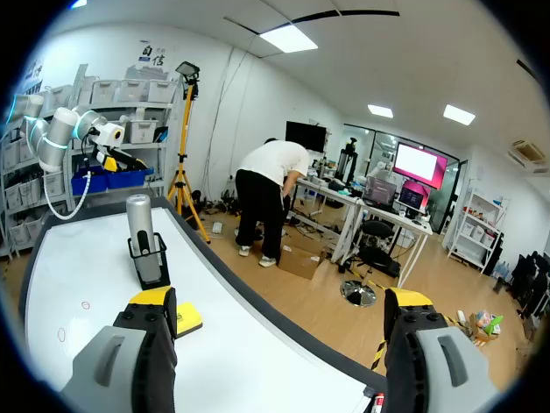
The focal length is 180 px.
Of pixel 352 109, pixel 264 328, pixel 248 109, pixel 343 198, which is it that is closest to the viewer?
pixel 264 328

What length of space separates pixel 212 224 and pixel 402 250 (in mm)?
2991

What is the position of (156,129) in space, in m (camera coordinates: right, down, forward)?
(-1.244, -0.810, 1.520)

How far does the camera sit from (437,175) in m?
1.333

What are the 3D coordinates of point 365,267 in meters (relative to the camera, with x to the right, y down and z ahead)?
(1.074, 0.725, 1.920)

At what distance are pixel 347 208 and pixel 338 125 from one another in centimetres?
285.8

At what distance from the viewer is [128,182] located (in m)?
1.384

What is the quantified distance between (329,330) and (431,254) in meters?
2.882

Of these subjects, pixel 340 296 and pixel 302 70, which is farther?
pixel 302 70

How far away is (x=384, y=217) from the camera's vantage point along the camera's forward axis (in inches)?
56.56

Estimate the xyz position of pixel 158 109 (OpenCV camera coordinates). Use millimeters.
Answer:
(-1415, -1186, 1690)

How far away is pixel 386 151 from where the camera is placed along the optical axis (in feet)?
15.437

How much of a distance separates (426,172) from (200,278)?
211.1cm

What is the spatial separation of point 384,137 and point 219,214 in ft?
16.918

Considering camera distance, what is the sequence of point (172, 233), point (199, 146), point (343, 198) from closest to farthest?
point (172, 233)
point (343, 198)
point (199, 146)

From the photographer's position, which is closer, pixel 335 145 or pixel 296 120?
pixel 296 120

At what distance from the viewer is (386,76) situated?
2064 mm

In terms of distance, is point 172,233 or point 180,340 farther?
point 172,233

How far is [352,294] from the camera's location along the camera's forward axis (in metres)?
1.436

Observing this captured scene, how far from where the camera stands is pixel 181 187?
1.708 metres

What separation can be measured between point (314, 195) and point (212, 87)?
10.066 feet

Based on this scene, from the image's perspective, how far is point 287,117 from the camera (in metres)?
3.522

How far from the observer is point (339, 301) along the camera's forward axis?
136.0 centimetres
